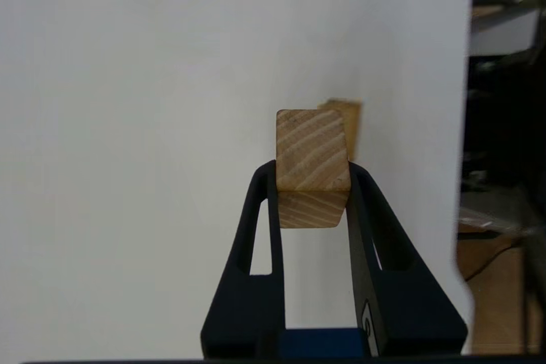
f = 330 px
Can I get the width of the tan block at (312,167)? 2.6 cm
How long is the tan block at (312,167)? 4.8 cm
